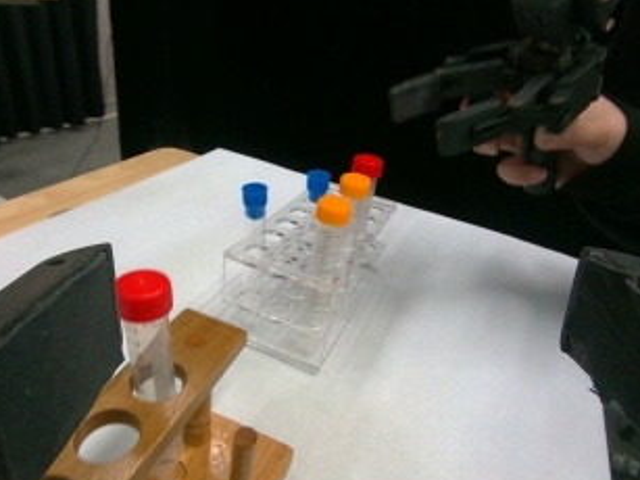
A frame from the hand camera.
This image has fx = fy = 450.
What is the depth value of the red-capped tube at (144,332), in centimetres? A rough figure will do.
Roughly 16 centimetres.
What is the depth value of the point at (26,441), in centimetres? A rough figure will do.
Roughly 6 centimetres.
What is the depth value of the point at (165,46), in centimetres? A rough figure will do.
Roughly 136 centimetres.
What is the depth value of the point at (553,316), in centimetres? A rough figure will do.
Roughly 42 centimetres.
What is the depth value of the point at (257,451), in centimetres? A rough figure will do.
Roughly 24 centimetres.
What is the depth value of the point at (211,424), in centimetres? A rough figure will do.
Roughly 25 centimetres.
